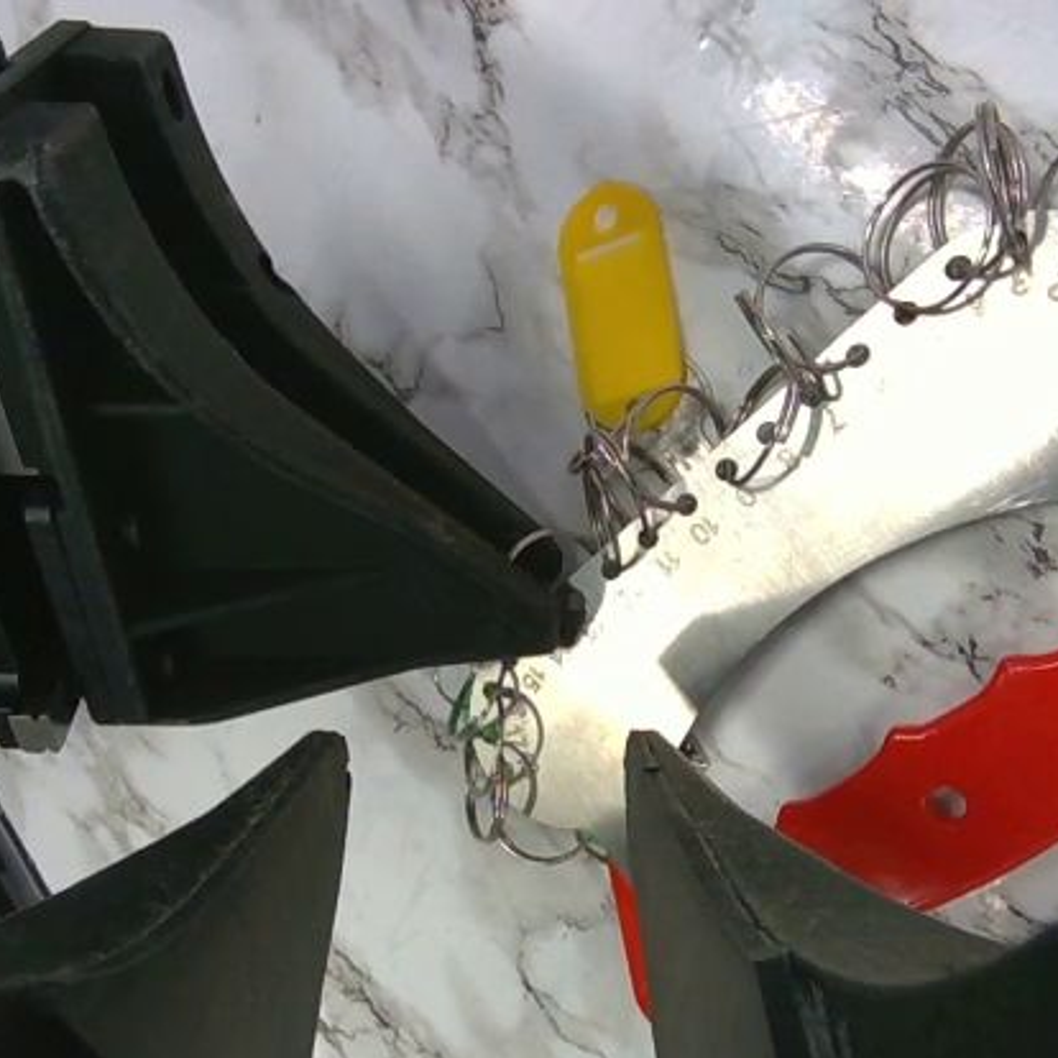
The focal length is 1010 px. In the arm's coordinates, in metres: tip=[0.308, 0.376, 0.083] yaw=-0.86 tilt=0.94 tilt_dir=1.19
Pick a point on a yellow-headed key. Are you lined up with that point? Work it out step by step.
Yellow-headed key: at (614, 256)
Where the gripper would land, going straight down: (658, 697)
Error right in the image ≈ -0.008 m
Error up in the image ≈ 0.087 m
Image right, in the arm's axes = (cos(yaw), sin(yaw)) = (cos(-0.86), sin(-0.86)) = (0.652, -0.758)
Image up, in the arm's axes = (-sin(yaw), cos(yaw)) = (0.758, 0.652)
Move = error right × image right + error up × image up = -0.008 × (0.652, -0.758) + 0.087 × (0.758, 0.652) = (0.061, 0.063) m
Goal = tip + move = (0.308, 0.376) + (0.061, 0.063) = (0.369, 0.439) m
Length of the move = √(0.061² + 0.063²) = 0.088 m
Lined up (within 0.02 m)? 0.088 ≥ 0.02, so no
